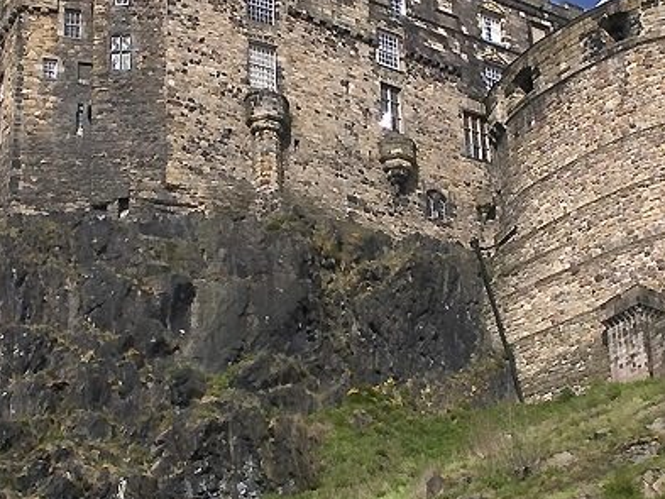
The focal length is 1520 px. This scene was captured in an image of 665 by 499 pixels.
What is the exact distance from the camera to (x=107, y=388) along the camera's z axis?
34634 millimetres

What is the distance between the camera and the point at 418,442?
36.0m

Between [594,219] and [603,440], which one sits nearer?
[603,440]

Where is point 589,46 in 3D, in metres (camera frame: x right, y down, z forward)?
(7.38, -5.82, 43.20)

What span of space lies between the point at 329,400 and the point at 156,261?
548cm

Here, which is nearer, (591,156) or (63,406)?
(63,406)

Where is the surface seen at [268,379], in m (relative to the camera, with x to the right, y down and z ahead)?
(-1.52, 3.07, 36.15)

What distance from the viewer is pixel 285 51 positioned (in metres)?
43.2

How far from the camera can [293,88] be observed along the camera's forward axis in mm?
42796

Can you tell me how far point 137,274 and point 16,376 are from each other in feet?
13.2

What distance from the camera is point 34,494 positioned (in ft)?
106

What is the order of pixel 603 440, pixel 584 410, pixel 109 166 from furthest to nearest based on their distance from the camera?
1. pixel 109 166
2. pixel 584 410
3. pixel 603 440

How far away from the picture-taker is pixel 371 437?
35725 millimetres

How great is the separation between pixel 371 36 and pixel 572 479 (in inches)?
848

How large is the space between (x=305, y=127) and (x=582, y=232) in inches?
324

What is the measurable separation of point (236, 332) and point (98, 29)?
10057 millimetres

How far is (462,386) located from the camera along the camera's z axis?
131 ft

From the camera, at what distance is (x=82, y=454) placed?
33078 mm

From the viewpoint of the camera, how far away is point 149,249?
3800 cm

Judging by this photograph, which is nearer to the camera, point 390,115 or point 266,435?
point 266,435

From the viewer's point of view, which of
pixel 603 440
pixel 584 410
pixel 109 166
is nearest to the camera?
pixel 603 440

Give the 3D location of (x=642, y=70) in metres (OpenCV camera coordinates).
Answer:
(8.54, -4.94, 41.53)

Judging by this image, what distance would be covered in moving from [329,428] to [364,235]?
24.3 ft
